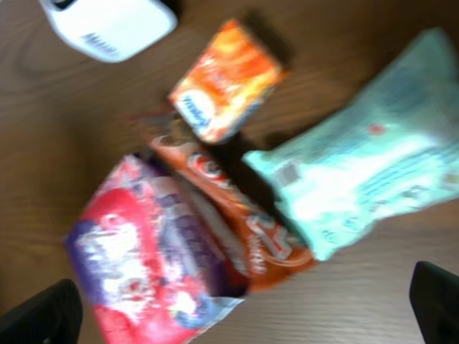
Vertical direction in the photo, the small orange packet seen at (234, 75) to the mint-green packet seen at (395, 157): down.
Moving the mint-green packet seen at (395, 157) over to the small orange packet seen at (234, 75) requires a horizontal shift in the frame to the left.
